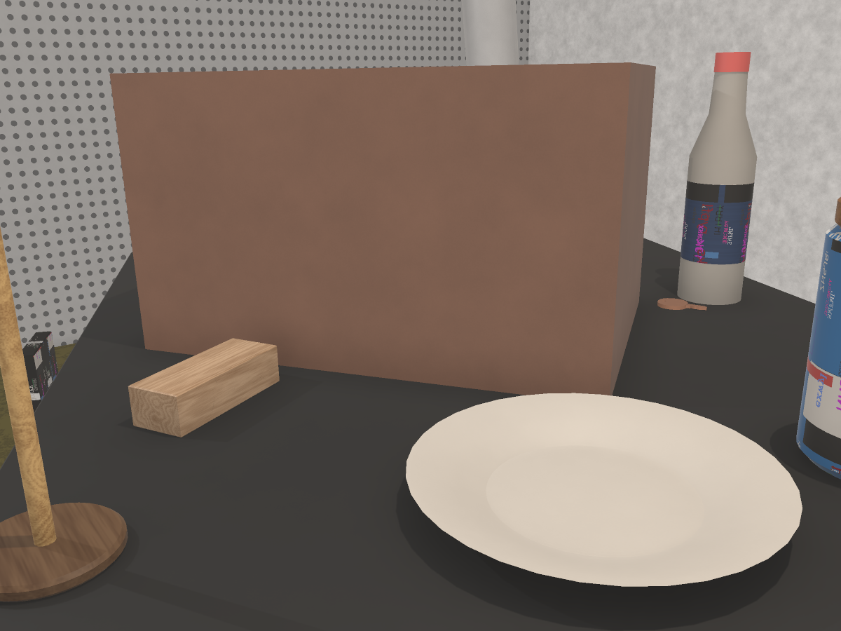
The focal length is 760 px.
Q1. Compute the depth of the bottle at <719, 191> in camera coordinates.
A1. ~70.5 cm

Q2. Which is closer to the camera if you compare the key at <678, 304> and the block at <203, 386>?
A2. the block

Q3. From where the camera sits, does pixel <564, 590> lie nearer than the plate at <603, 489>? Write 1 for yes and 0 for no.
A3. 1

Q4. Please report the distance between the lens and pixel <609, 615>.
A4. ~31.5 cm

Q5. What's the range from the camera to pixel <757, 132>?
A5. ~353.2 cm

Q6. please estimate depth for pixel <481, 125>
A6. ~49.1 cm

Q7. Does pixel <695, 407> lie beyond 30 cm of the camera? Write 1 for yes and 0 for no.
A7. 1

